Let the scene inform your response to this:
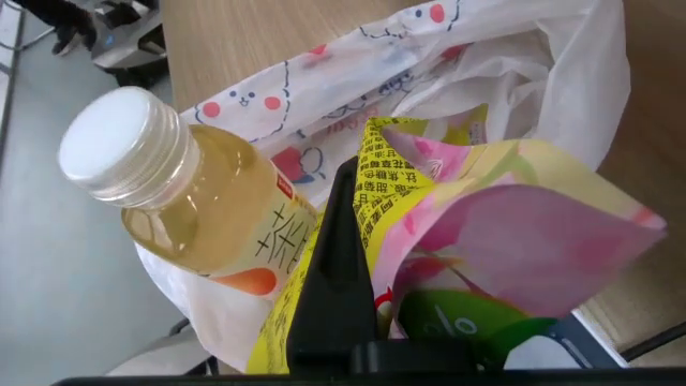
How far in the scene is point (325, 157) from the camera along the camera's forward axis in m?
0.31

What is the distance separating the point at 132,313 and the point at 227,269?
1243mm

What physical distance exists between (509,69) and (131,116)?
262mm

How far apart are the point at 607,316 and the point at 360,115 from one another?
226mm

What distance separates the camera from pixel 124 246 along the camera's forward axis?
1.29 m

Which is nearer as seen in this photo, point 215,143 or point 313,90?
point 215,143

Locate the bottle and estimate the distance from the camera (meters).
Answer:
[176,198], 0.128 meters

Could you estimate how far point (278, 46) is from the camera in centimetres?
40.0

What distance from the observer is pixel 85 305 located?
3.978ft

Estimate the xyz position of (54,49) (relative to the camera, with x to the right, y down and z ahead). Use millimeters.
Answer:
(-1665, -814, 2008)

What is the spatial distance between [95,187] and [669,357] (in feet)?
0.96

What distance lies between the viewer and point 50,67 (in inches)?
76.72

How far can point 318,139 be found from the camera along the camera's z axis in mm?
309

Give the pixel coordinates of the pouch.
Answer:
(515, 241)

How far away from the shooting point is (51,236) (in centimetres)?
138.1

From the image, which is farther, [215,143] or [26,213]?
[26,213]

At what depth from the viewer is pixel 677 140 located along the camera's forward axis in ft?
0.81

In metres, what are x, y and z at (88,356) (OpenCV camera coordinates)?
(-0.822, 0.542, 1.122)
